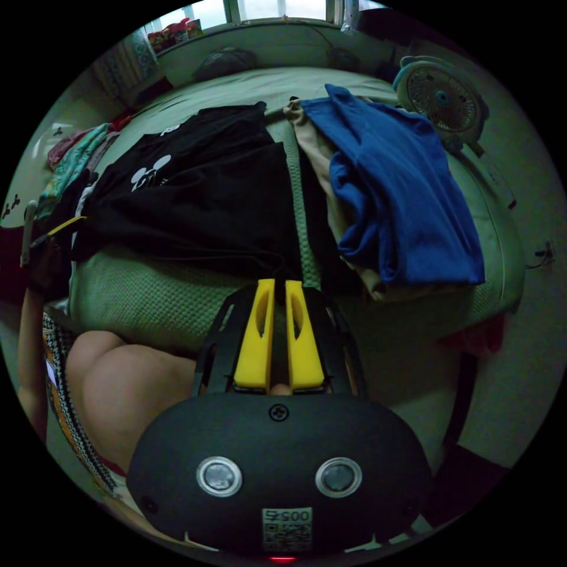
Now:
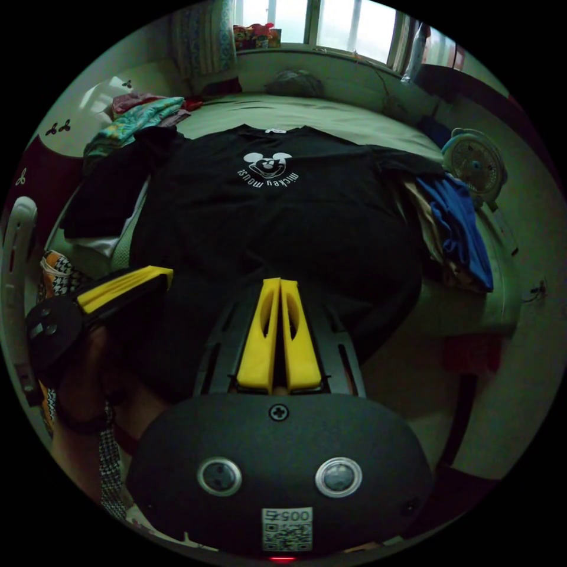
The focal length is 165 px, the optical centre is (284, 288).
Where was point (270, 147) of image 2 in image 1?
[154, 160]
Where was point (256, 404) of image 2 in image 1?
on the gripper
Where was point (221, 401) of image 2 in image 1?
on the gripper
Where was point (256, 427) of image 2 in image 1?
on the gripper
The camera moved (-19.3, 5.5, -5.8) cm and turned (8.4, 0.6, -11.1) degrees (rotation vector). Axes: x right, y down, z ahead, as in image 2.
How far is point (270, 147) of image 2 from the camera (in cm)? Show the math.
In image 1: (154, 160)
Lens distortion: too large to triangulate
Estimated depth ≈ 31.8 cm
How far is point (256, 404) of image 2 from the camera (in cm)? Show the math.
In image 1: it moves with the camera, so can't triangulate
Estimated depth ≈ 4.6 cm
